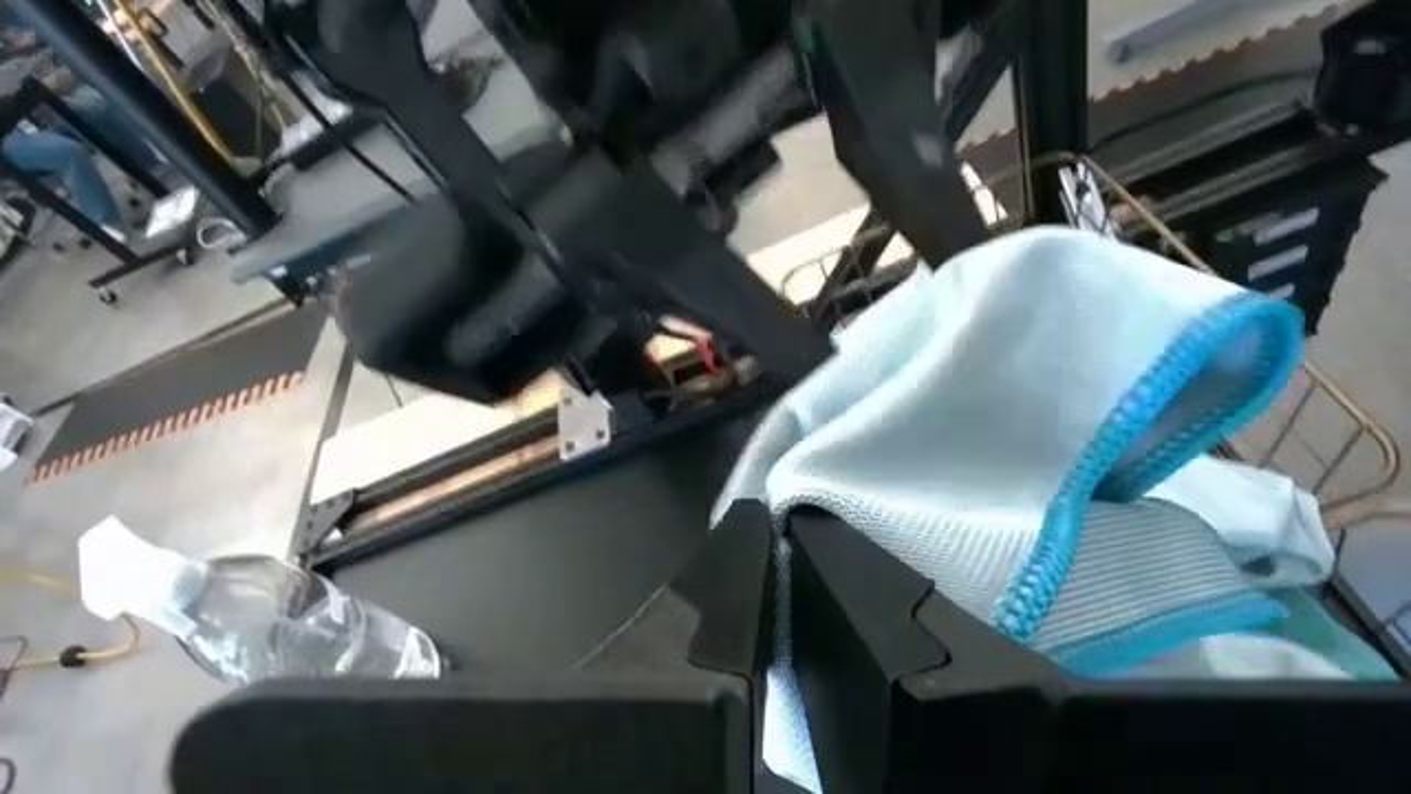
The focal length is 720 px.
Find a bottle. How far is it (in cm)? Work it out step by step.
Pixel: (267, 623)
Edge pixels: (80, 579), (449, 667)
Apparent span = √((449 - 80)² + (667 - 579)²) = 379 px
Real span ≈ 25.8 cm
Distance from the camera = focal length · real span / apparent span = 720 · 25.8 / 379 = 49.0 cm
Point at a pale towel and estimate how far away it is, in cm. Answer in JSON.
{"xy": [938, 488], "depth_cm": 11.3}
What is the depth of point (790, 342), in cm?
15.5
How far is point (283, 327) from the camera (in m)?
2.892
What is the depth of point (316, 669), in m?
0.495
